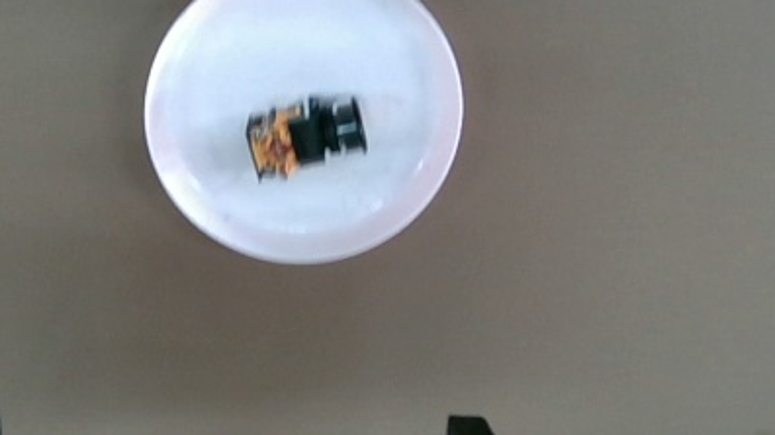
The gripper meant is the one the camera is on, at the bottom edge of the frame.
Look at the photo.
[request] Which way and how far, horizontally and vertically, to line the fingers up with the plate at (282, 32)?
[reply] 1.5 cm to the right, 10.0 cm up
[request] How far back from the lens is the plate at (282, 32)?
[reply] 44.0 cm
